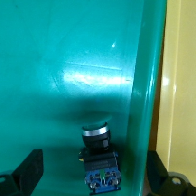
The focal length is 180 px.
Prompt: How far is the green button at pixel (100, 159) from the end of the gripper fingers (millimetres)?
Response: The fingertips are 21 mm from the green button at pixel (100, 159).

